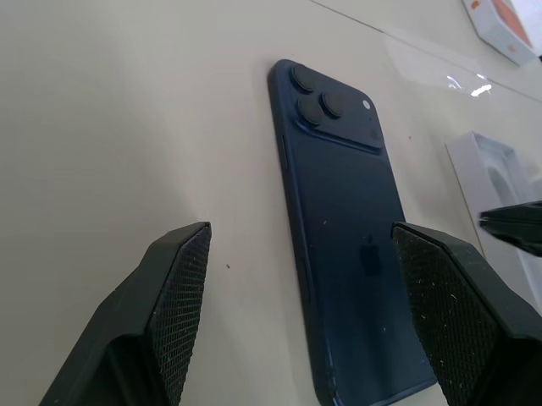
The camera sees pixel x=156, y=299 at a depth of 63 millimetres.
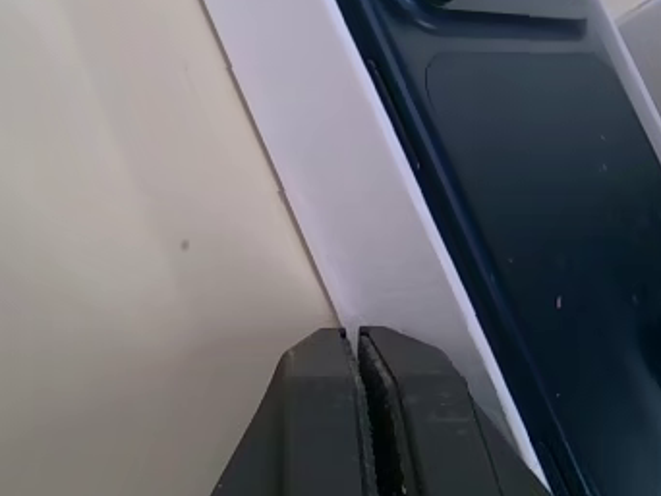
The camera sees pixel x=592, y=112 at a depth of 135 millimetres.
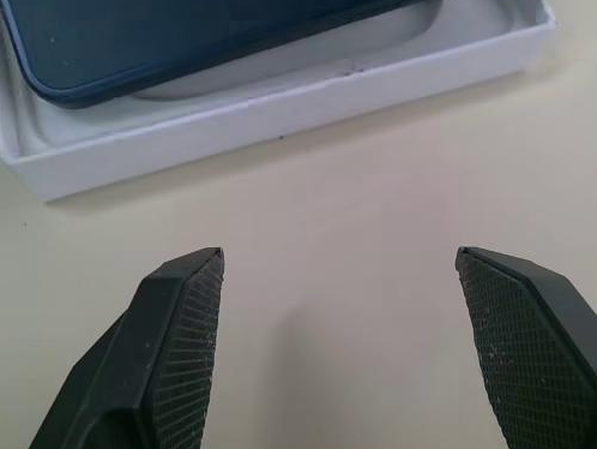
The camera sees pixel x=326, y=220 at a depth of 144 millimetres.
